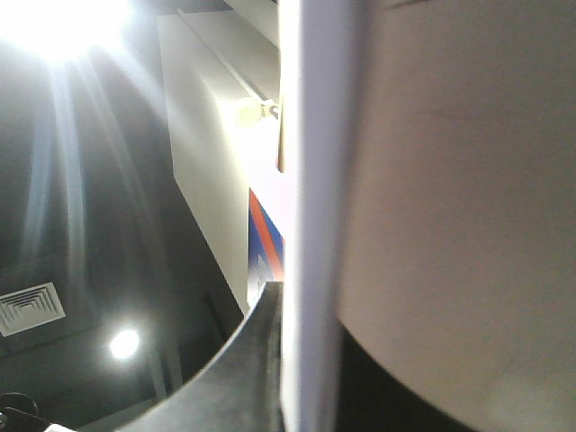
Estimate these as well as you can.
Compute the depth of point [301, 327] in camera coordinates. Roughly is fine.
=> I'd estimate 92 mm.
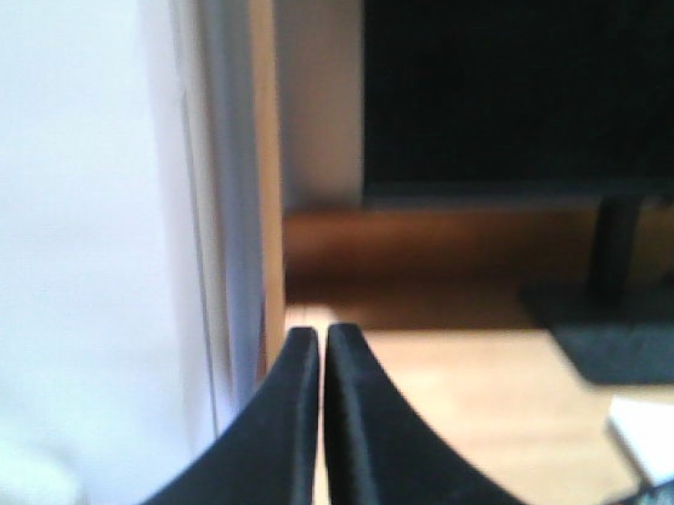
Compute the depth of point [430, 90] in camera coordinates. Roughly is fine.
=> I'd estimate 454 mm.
